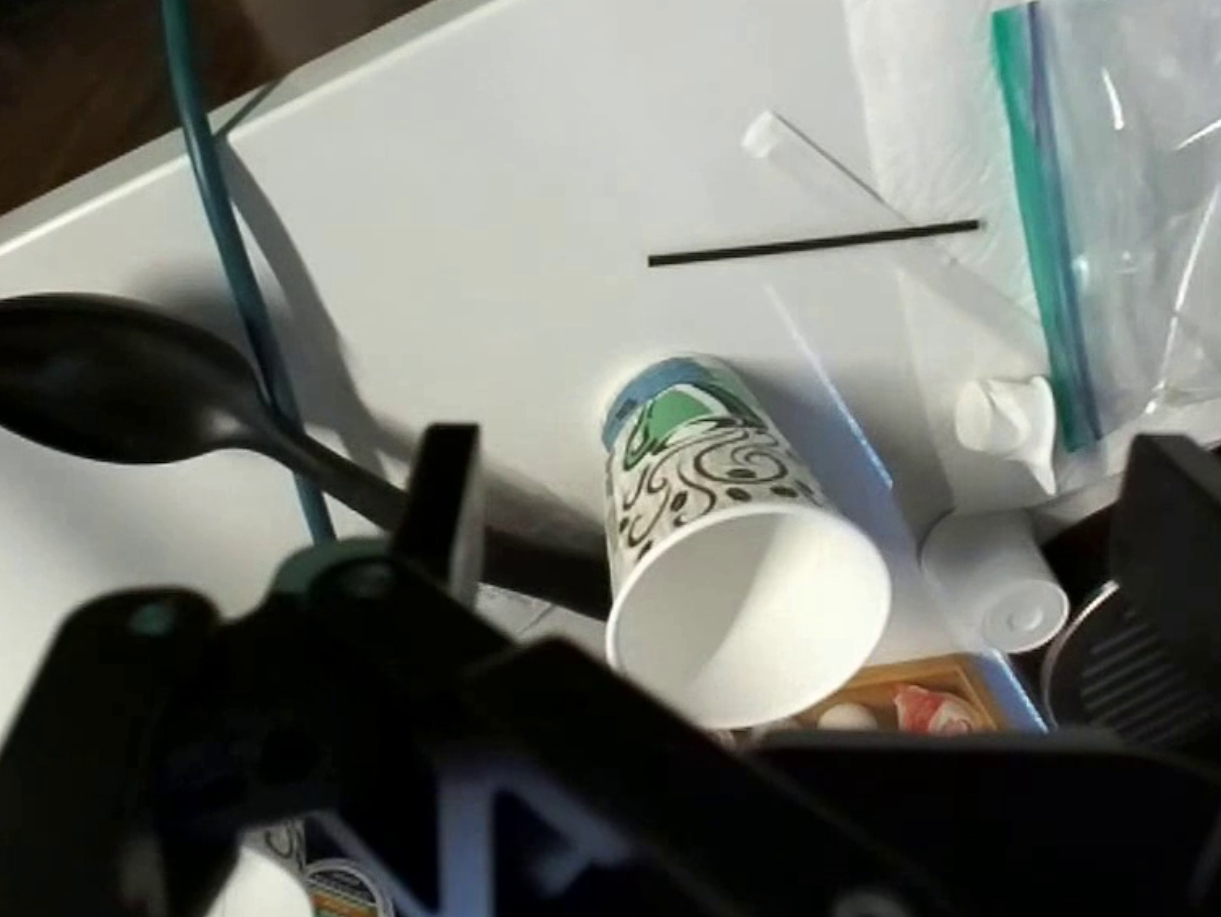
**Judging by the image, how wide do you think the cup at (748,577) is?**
80 millimeters

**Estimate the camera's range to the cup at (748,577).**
415 millimeters

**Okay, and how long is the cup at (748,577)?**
115 millimeters

